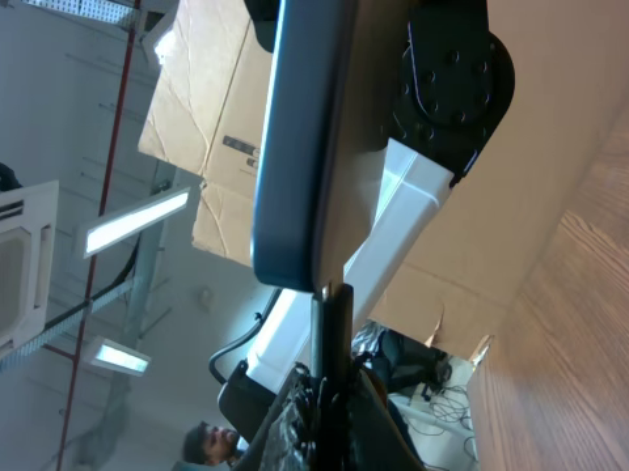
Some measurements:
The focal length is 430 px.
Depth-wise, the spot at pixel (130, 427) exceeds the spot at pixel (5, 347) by 2.29 m.
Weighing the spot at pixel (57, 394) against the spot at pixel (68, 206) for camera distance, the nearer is the spot at pixel (68, 206).
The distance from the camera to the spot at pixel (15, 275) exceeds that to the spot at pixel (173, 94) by 1.61 m.
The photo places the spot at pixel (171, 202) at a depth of 3.56 m.
